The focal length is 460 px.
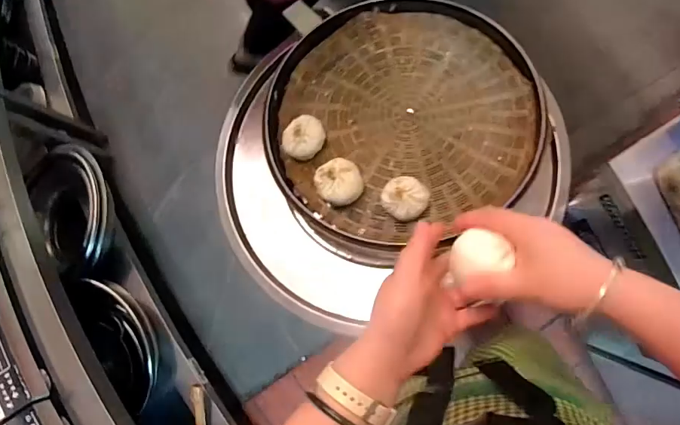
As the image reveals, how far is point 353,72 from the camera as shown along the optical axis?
72.4 cm

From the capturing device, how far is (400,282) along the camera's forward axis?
1.138 ft

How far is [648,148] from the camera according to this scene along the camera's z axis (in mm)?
453

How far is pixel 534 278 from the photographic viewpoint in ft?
1.052

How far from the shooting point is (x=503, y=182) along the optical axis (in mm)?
649

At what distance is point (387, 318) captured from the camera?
0.338 m

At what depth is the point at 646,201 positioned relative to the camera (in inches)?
16.77

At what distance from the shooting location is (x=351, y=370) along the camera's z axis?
13.07 inches
